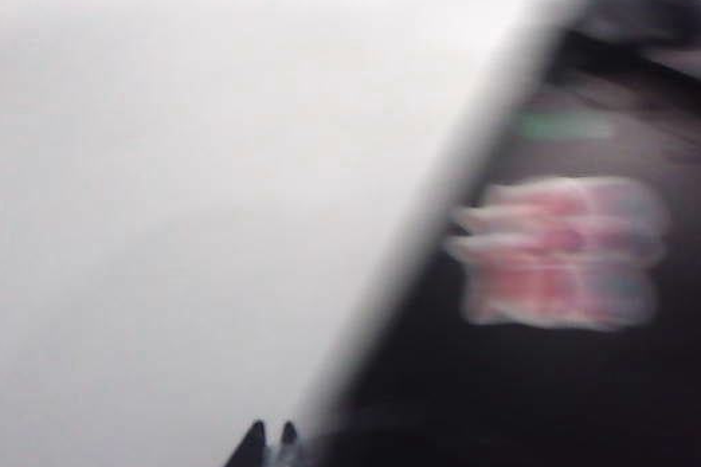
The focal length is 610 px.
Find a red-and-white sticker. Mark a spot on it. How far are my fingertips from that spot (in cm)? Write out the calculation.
Where the fingertips would meet: pixel (269, 445), depth ≈ 9.5 cm
Red-and-white sticker: pixel (557, 252), depth ≈ 15.1 cm
Forward = object depth - fingertip depth = 15.1 - 9.5 = 5.6 cm
Right of the fingertips ≈ 6.6 cm
Down from the fingertips ≈ -2.5 cm
Straight-line distance = √(forward² + right² + down²) = √(5.6² + 6.6² + (-2.5)²) = 9.0 cm
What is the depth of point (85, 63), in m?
0.176
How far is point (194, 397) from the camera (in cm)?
13.8
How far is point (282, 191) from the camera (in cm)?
17.0
